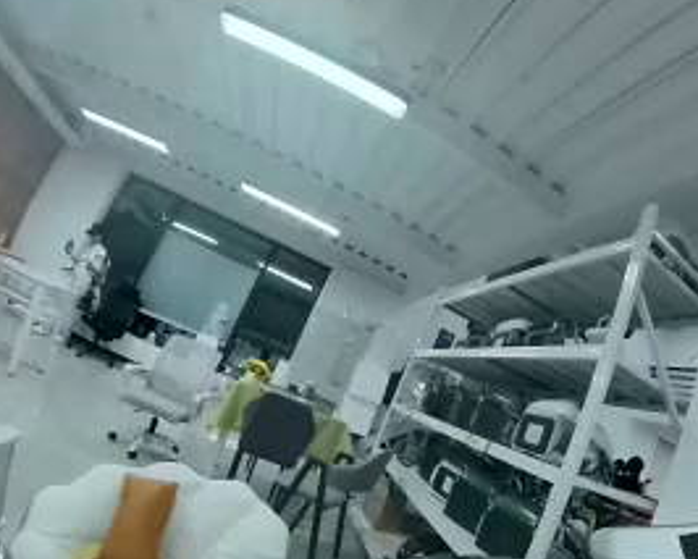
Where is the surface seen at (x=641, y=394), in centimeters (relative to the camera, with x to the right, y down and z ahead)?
(115.1, 42.2, 124.3)

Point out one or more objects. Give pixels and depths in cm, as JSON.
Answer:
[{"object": "pillow", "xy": [143, 528], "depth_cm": 106.0}]

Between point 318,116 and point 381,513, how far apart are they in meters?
3.139

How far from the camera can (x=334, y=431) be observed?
2688mm

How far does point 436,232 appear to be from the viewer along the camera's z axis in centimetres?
439.2

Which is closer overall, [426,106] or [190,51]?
[426,106]

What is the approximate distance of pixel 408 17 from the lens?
2.112 m

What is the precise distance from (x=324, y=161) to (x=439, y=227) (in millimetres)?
1365

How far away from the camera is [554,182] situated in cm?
267.0

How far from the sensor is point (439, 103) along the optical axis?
8.581ft

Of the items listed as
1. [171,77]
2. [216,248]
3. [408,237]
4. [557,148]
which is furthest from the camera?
[216,248]

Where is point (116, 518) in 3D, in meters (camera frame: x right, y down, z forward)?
(-0.765, 0.682, 1.065)

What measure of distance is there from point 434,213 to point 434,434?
2369mm

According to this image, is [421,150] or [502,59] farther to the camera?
[421,150]

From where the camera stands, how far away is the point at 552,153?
2.438m

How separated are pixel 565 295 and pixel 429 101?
1589 mm

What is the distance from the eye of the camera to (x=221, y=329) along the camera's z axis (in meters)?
5.427

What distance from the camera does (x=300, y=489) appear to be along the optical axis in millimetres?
1845
